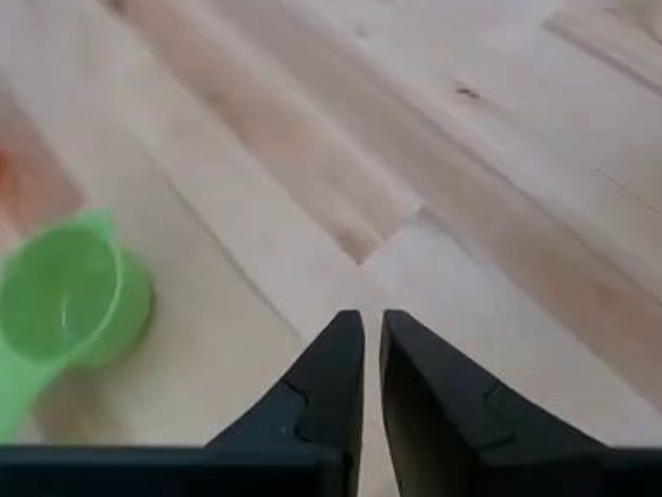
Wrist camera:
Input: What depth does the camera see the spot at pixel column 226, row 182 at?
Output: about 31.1 cm
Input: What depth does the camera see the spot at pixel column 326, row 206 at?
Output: about 29.0 cm
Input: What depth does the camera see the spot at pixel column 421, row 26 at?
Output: about 31.3 cm
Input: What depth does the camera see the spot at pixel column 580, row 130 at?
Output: about 26.8 cm
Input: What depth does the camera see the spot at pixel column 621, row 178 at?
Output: about 25.5 cm
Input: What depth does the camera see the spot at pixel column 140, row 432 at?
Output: about 27.3 cm
